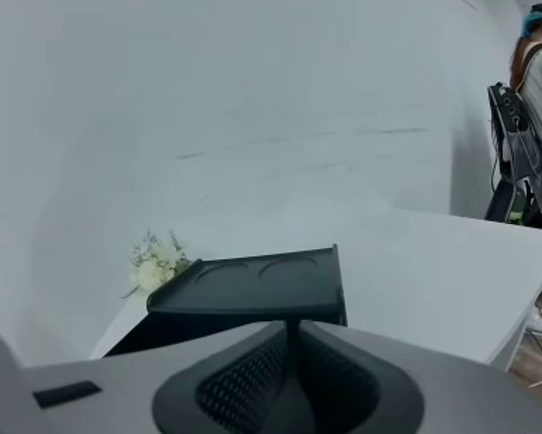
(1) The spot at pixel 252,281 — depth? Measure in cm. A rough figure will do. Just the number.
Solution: 26
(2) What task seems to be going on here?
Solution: It isn't clear what the task is, as the gripper isn't visibly holding anything and is just pointed towards a dark object and a white surface.
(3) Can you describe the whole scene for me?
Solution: A dark grey and black gripper fills the bottom of the view, with a dark, flat-topped object just beyond it. Behind that are a white surface, a pale wall with some faint marks, and a small bunch of white flowers on the left. At the right edge, part of a person with long hair can be seen wearing dark equipment on their back.
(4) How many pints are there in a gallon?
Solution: There are eight pints in a gallon.
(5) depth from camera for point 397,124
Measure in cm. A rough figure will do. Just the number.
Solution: 72
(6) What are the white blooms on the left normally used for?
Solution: Flowers like these are normally used for decoration.
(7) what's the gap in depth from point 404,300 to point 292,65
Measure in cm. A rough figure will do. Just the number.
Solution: 34
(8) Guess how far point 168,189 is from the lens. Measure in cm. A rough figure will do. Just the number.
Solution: 57
